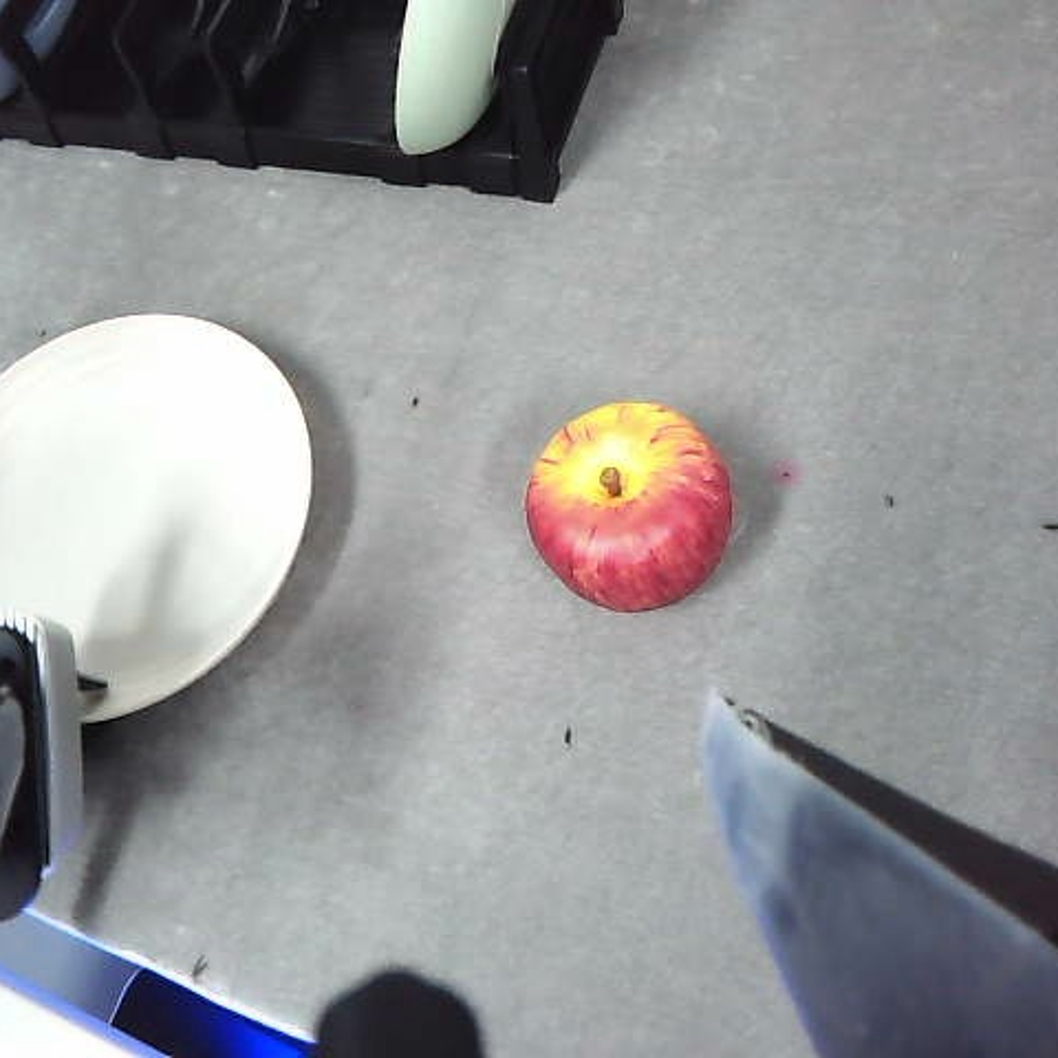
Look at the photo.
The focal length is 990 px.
The horizontal direction the rack located at (327, 113) must move in the image to reach the plate located at (115, 497) is left.
With the apple as the reference, the plate located at (115, 497) lies to the left in the picture.
Along the image's vertical axis, the rack located at (327, 113) is displaced from the apple in this direction: up.
Relative to the apple, the rack located at (327, 113) in camera depth is farther.
